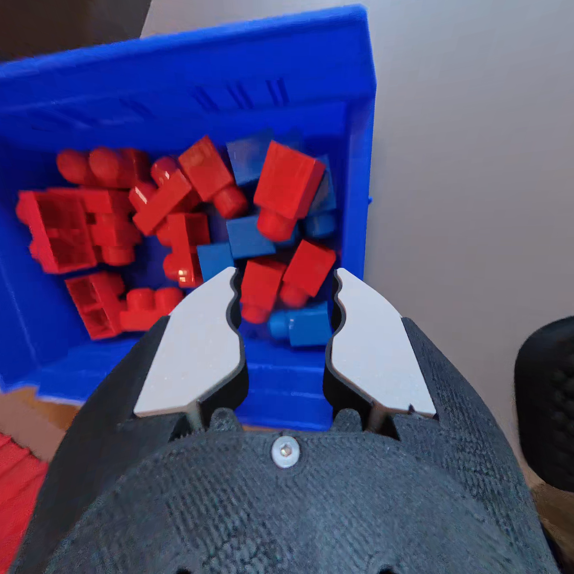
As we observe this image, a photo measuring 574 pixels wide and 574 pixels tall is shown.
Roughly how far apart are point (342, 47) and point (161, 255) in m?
0.22

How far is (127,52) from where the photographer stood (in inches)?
4.46

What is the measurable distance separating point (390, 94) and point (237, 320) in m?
0.20

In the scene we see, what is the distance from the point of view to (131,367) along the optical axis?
0.236 feet

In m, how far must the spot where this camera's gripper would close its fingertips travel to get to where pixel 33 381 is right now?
0.24

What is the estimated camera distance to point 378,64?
0.589 ft

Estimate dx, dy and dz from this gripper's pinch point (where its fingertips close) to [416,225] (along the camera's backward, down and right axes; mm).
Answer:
(-62, -44, 111)

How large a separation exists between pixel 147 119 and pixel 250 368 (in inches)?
8.08

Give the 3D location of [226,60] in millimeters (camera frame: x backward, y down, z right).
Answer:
(-119, -112, -30)

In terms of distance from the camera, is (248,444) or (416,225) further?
(416,225)

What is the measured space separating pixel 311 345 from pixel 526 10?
0.929ft

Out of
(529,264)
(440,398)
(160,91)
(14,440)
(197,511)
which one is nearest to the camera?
(197,511)

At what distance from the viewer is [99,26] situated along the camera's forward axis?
20.4cm

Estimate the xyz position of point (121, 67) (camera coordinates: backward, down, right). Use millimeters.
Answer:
(-122, -111, -84)

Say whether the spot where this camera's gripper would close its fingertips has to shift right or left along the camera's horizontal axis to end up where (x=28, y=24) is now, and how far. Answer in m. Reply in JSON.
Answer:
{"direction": "left", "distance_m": 0.228}

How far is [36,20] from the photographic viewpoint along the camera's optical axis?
0.21m

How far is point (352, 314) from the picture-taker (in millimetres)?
93

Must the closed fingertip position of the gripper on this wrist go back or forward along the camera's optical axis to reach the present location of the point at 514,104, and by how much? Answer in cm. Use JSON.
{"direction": "forward", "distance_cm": 2.8}

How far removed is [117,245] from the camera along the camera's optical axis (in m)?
0.22

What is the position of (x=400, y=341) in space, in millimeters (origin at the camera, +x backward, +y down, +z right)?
(-82, 19, 38)

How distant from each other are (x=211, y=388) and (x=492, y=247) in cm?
24.2

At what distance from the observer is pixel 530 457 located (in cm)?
23.7

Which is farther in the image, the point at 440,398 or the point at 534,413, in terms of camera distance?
the point at 534,413

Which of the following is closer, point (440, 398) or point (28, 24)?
point (440, 398)

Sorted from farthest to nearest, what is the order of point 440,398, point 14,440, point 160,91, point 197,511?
1. point 14,440
2. point 160,91
3. point 440,398
4. point 197,511

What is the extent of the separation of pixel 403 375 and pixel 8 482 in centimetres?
52.2

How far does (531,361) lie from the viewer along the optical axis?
0.21 meters
